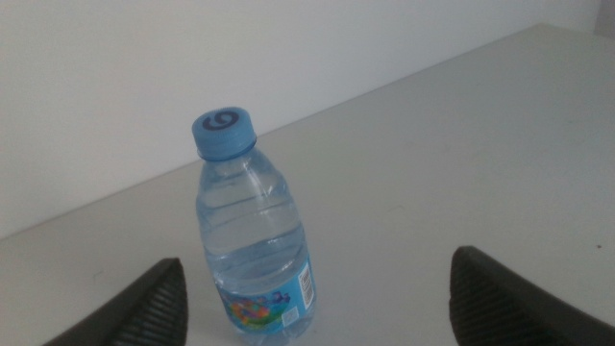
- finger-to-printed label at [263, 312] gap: 17.7 cm.
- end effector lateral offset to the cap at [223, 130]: Left 4.8 cm.
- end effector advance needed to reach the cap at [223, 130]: 12.2 cm.
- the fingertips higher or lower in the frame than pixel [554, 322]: Higher.
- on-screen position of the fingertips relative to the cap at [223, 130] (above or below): Below.
